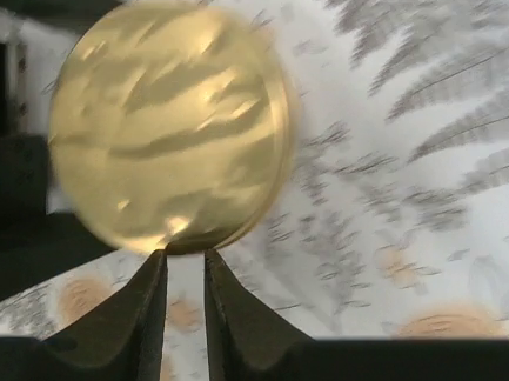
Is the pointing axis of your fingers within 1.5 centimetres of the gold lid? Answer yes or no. No
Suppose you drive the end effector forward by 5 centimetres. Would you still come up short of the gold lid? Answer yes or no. No
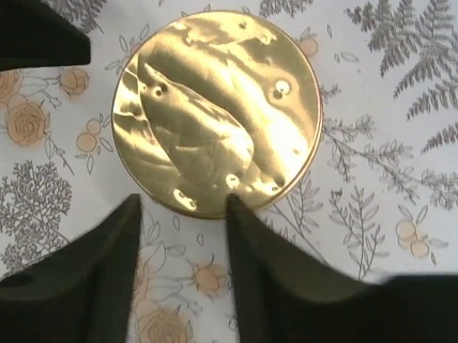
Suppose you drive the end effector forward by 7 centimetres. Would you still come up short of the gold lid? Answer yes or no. No
